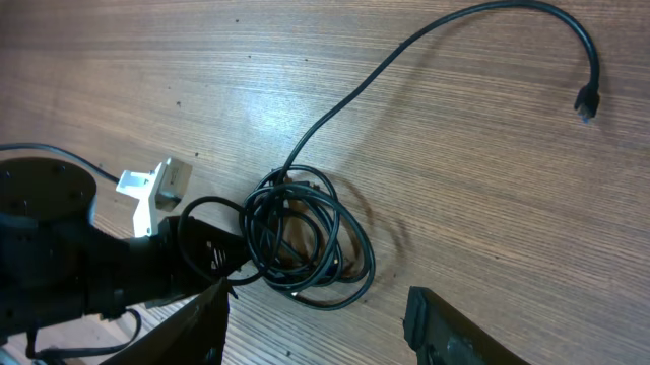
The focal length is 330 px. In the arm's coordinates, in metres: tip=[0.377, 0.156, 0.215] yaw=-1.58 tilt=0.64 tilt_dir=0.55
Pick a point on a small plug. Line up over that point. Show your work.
Small plug: at (587, 100)
Spot straight below the gripper: (413, 242)
Offset right in the image: about 0.136 m
Offset up in the image: about 0.114 m
Image right, in the arm's axes = (cos(yaw), sin(yaw)) = (cos(-1.58), sin(-1.58)) = (-0.009, -1.000)
Image up, in the arm's axes = (-sin(yaw), cos(yaw)) = (1.000, -0.009)
Move = offset right * image right + offset up * image up = 0.136 * (-0.009, -1.000) + 0.114 * (1.000, -0.009) = (0.113, -0.137) m
Goal = tip + move = (0.377, 0.156) + (0.113, -0.137) = (0.490, 0.019) m
Distance to move = sqrt(0.113^2 + (-0.137)^2) = 0.178 m
Lined up before the move (within 0.02 m)? 0.178 >= 0.02, so no
